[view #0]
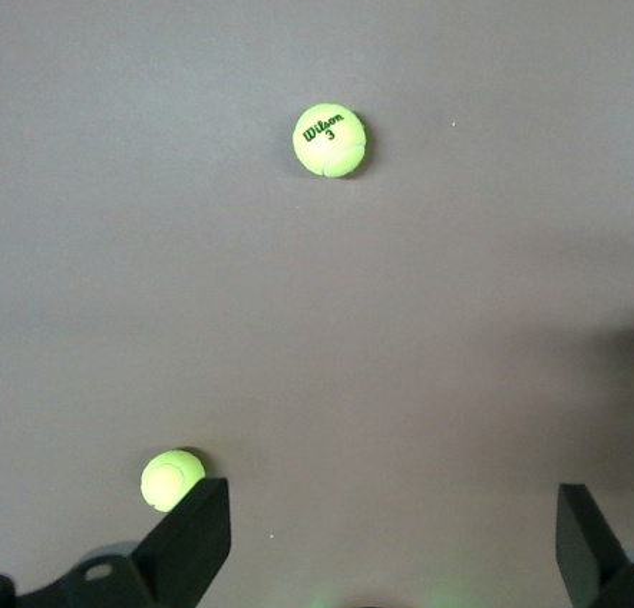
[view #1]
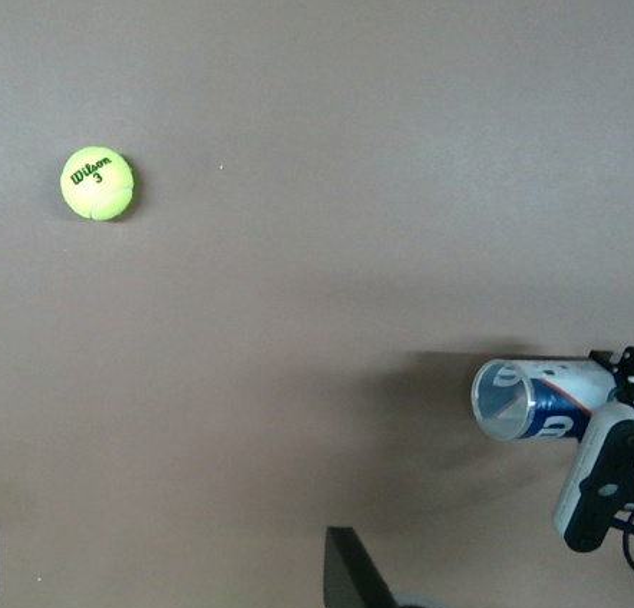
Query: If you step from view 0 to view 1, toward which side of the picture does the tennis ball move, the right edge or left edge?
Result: left edge
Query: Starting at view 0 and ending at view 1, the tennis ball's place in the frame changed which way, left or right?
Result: left
